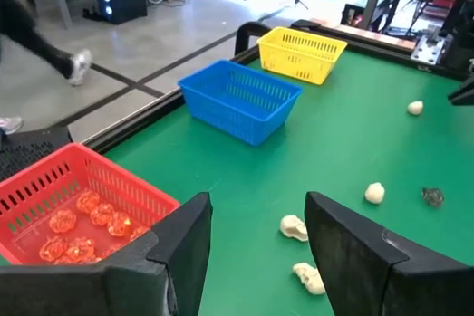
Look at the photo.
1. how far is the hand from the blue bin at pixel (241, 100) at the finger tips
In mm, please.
about 411 mm
